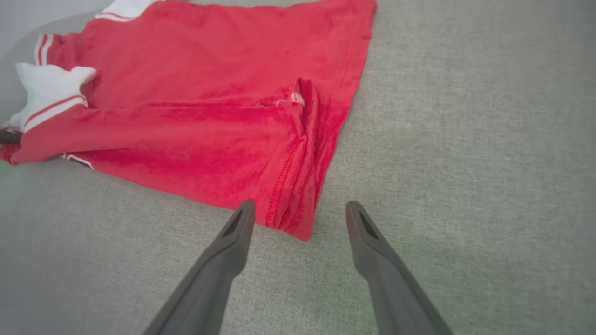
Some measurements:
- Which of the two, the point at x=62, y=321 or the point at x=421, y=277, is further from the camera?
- the point at x=62, y=321
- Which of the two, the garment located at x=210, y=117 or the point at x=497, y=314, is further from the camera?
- the garment located at x=210, y=117
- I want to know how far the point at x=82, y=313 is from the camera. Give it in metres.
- ~0.184m
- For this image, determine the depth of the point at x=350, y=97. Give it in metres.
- ~0.181m
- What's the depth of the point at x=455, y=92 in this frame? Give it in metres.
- ~0.174m
